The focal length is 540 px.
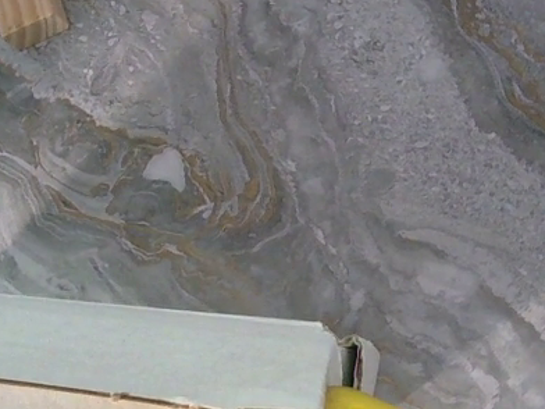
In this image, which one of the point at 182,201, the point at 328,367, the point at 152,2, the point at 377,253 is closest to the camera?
the point at 328,367

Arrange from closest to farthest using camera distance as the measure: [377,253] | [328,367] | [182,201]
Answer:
[328,367] → [377,253] → [182,201]

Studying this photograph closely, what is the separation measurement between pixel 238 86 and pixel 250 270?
85 millimetres

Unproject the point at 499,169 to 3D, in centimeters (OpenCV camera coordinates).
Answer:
(9.6, -1.5, 22.2)

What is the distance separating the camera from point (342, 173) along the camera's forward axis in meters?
0.236

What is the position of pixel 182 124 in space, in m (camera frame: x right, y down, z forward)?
(-0.041, -0.037, 0.257)

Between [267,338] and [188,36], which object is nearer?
[267,338]

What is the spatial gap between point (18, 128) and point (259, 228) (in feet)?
0.434

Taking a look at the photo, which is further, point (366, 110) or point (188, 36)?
point (188, 36)

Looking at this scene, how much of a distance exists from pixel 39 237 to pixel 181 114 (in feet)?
0.289

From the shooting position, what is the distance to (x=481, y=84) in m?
0.230

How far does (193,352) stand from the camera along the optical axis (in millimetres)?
92

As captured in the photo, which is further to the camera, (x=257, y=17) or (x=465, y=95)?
(x=257, y=17)

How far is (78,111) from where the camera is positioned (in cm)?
27.0

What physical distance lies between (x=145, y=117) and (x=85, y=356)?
0.600ft

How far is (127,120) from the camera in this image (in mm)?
264

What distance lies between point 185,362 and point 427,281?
5.99 inches

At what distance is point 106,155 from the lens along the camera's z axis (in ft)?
0.862

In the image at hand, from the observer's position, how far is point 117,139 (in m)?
0.263

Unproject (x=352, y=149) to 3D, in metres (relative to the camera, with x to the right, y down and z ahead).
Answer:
(0.035, -0.024, 0.237)

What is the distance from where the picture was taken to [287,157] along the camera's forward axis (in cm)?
24.3

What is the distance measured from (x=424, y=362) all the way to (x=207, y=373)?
15.2 cm

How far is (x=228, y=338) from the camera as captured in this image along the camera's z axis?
0.312 ft
